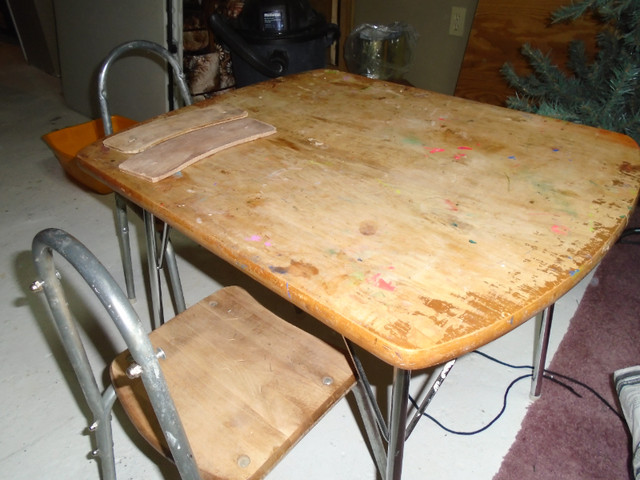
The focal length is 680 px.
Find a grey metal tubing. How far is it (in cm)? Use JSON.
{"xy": [108, 130], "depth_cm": 130.6}
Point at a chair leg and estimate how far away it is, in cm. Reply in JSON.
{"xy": [125, 244], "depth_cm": 147.1}
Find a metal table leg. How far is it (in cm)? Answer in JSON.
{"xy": [153, 269], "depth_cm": 129.7}
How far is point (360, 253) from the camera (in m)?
0.905
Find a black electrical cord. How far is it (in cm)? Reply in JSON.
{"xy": [545, 374], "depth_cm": 141.7}
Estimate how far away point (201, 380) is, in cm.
101.6
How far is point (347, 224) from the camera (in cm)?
95.1
